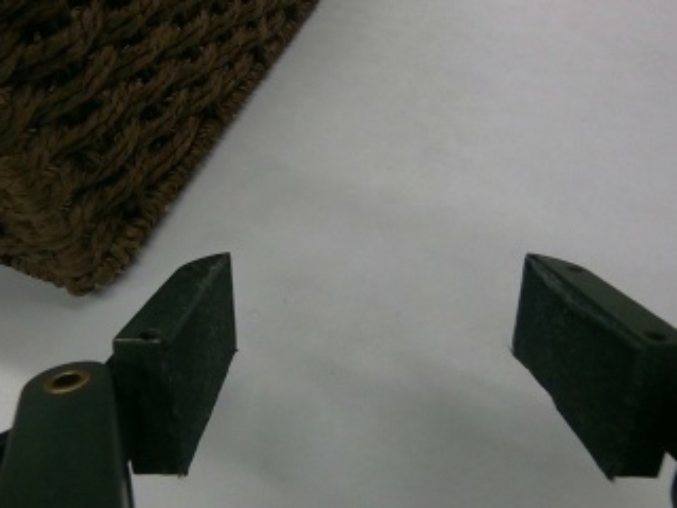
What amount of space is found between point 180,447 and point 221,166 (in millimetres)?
116

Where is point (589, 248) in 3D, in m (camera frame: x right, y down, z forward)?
(0.080, -0.002, 0.147)

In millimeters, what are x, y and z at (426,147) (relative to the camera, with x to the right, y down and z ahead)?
(33, -41, 175)

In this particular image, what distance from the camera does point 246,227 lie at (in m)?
0.15

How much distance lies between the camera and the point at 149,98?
4.97 inches

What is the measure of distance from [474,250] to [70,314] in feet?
0.39

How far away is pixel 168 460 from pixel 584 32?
269mm

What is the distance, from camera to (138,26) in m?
0.11

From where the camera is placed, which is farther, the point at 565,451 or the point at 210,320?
the point at 565,451

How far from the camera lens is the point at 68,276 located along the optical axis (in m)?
0.12

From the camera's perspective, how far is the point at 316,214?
152 millimetres

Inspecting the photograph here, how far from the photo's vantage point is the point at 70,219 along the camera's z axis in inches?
4.28

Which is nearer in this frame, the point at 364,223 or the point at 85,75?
the point at 85,75

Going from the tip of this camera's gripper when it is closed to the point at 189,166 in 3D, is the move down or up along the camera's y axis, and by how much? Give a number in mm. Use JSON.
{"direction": "up", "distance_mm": 35}

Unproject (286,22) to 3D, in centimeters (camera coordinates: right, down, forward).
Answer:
(-2.4, -10.6, 20.9)

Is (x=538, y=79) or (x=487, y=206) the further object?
(x=538, y=79)

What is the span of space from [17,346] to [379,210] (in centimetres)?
11.1

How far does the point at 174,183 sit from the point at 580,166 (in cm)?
14.5

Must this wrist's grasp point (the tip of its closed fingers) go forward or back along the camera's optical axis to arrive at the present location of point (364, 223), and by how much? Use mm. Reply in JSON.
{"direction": "forward", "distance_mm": 38}

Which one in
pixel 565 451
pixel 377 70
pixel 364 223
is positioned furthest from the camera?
pixel 377 70

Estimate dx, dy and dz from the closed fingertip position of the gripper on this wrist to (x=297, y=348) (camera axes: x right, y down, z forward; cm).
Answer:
(-1.9, 1.9, 1.0)

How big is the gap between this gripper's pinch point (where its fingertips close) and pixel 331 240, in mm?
36

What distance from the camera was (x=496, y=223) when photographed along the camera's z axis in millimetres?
152

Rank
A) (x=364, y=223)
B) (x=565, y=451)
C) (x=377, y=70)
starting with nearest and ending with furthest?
(x=565, y=451), (x=364, y=223), (x=377, y=70)

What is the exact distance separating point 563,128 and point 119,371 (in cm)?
18.5

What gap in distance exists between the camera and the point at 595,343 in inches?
2.85

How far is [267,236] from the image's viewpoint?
0.14 metres
